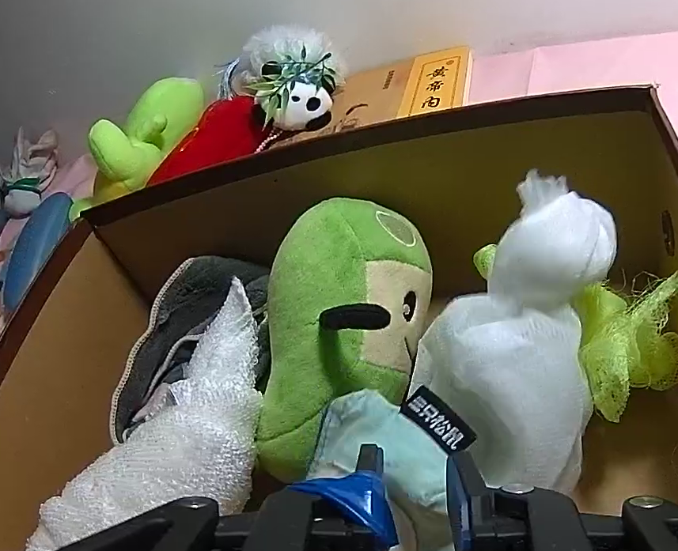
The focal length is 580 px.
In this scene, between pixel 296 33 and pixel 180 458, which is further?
pixel 296 33

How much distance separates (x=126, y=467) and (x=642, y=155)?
0.258 meters

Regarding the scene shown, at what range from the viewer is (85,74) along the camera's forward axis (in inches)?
25.73

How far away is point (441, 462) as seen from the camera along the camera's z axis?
7.41 inches

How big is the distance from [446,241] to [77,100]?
592mm

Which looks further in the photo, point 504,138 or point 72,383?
point 72,383

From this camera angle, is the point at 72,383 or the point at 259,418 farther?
the point at 72,383

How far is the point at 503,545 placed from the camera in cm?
8.6

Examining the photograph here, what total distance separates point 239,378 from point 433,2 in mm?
408

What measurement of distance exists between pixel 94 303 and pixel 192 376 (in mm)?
122

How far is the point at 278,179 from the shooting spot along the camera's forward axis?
0.972 ft

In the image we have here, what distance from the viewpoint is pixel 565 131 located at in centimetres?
24.0

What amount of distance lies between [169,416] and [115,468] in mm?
34

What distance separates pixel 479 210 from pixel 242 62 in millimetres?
347

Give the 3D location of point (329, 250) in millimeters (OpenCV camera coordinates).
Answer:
(-4, -11, 251)

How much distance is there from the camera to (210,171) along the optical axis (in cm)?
30.2

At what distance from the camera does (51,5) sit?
0.590 meters

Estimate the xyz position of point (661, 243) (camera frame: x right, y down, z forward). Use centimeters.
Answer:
(14.6, -1.6, 24.0)

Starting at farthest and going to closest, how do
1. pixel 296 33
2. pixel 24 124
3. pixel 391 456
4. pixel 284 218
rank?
pixel 24 124
pixel 296 33
pixel 284 218
pixel 391 456

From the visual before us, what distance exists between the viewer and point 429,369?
0.718ft

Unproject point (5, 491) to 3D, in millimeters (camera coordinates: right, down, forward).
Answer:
(-175, 105, 254)

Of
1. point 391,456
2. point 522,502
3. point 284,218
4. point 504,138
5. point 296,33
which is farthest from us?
point 296,33

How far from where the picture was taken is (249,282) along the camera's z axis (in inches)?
13.17
